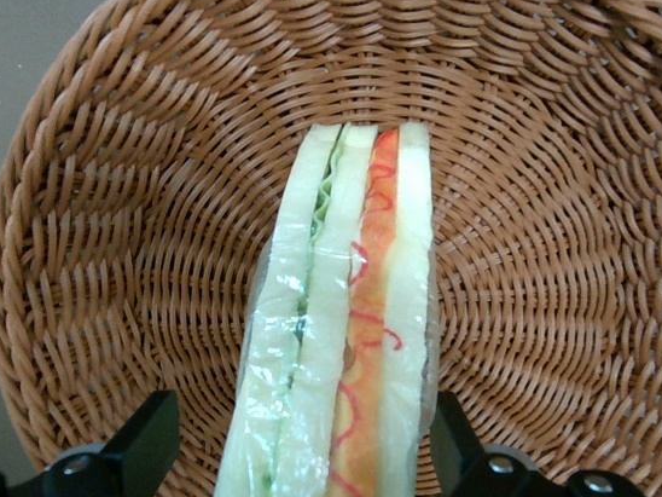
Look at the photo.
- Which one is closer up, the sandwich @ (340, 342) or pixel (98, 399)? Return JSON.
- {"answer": "sandwich @ (340, 342)"}
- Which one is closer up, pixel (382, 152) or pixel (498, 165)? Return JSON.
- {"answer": "pixel (382, 152)"}
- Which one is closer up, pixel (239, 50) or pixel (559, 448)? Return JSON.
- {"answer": "pixel (239, 50)"}
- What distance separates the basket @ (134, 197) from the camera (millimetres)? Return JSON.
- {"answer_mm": 202}
